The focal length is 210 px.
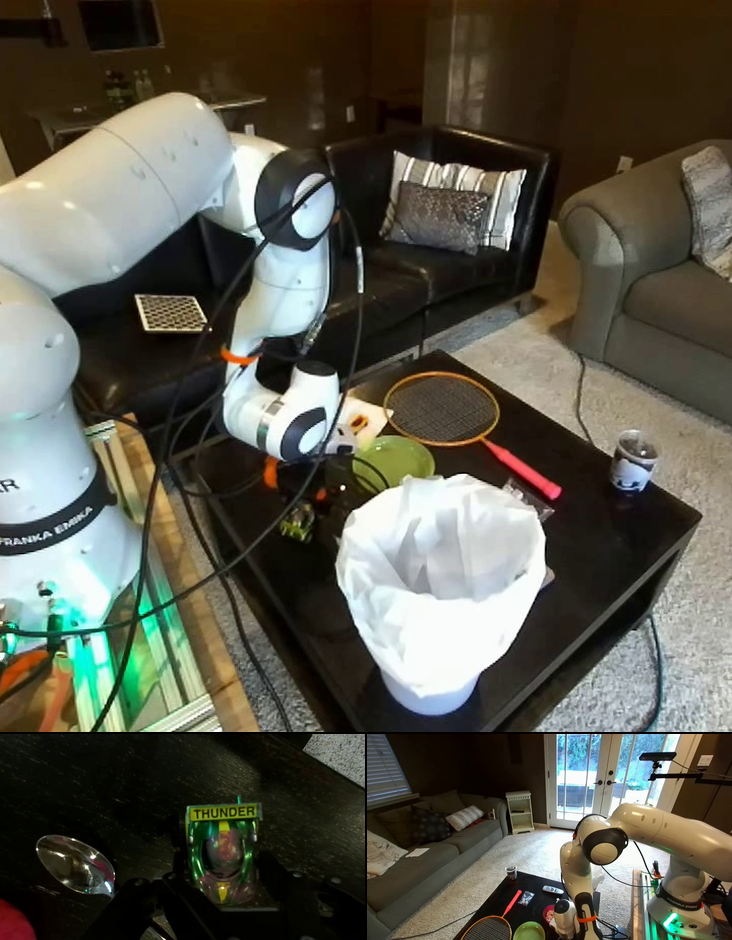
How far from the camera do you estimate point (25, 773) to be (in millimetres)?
171

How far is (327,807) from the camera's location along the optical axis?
19.5 cm

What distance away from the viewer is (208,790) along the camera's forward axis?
0.599 ft

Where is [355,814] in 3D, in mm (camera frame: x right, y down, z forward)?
(164, -23, 199)

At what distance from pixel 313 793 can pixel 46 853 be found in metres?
0.234

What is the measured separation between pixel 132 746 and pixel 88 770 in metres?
0.041

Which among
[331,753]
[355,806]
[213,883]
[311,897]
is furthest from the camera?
[331,753]

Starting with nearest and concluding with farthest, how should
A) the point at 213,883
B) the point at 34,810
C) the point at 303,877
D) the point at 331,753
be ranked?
the point at 303,877, the point at 213,883, the point at 34,810, the point at 331,753

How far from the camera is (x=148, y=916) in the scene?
11.6 centimetres

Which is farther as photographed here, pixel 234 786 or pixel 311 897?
pixel 234 786

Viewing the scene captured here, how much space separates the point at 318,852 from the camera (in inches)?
8.08

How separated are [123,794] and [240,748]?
10.7 centimetres

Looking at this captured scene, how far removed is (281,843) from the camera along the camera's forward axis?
20.0cm

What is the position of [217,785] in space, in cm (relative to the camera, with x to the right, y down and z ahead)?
(2.9, -4.6, 18.2)

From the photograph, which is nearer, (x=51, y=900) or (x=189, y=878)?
(x=189, y=878)

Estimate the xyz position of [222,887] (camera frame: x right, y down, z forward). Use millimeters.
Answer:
(28, 36, 154)

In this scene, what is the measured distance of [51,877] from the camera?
19.1 centimetres

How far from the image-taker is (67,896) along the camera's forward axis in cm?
19.5

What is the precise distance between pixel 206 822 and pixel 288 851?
0.101m

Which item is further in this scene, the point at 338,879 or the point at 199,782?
the point at 199,782

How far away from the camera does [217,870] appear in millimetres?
153

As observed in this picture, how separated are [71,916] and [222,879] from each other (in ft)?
0.492

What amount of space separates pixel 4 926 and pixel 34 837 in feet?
0.240
